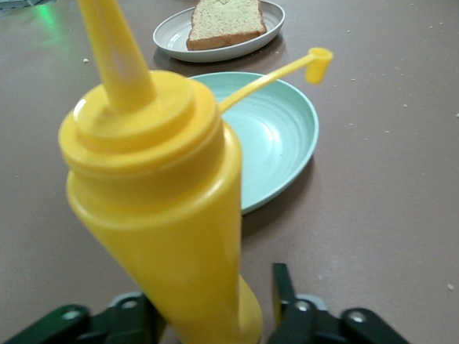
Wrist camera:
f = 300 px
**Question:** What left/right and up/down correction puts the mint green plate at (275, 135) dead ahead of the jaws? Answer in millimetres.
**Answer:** Right 39mm / up 75mm

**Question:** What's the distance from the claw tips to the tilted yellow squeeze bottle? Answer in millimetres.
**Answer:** 115mm

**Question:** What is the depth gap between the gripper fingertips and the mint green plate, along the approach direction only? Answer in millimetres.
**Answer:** 123mm

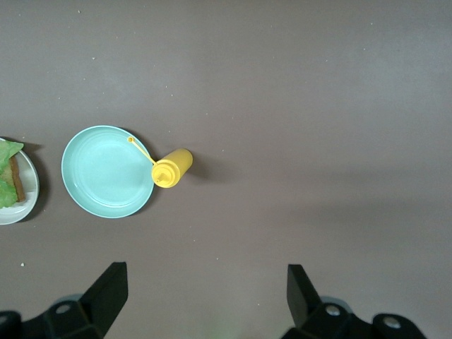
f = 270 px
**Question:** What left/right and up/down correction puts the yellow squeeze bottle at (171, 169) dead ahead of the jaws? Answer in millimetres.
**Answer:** Left 74mm / up 31mm

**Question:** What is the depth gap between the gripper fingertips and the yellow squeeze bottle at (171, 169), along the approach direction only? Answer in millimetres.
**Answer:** 272mm

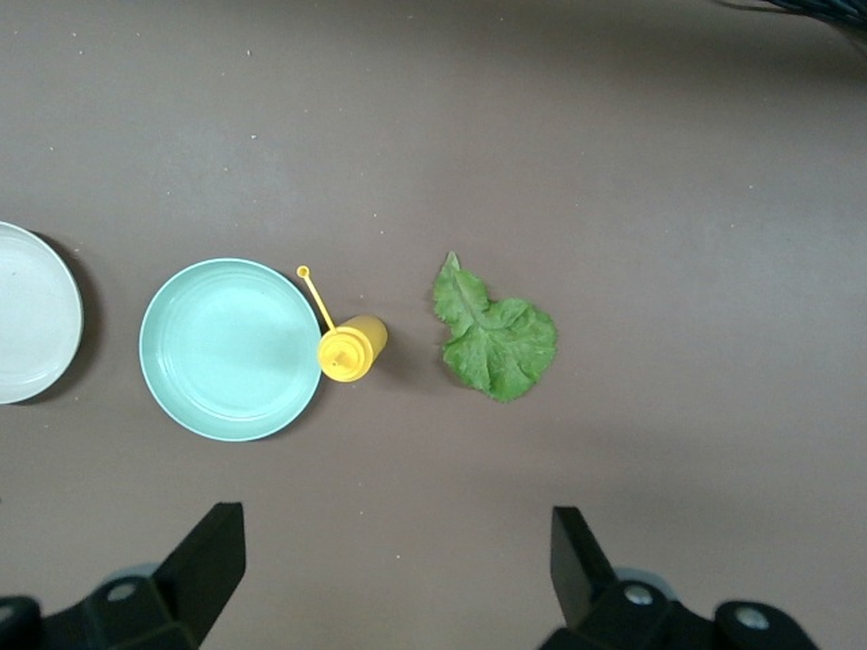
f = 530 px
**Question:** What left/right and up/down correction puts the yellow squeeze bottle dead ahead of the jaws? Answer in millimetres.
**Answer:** Left 57mm / up 12mm

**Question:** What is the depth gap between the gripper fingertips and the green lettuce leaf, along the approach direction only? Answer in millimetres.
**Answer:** 409mm

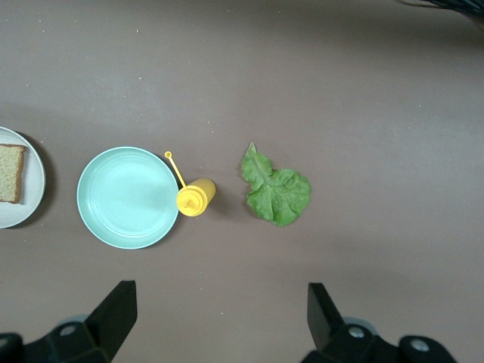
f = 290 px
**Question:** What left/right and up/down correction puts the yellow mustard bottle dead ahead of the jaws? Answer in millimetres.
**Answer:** Left 58mm / up 7mm

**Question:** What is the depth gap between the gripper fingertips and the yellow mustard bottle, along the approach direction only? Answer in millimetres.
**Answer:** 269mm

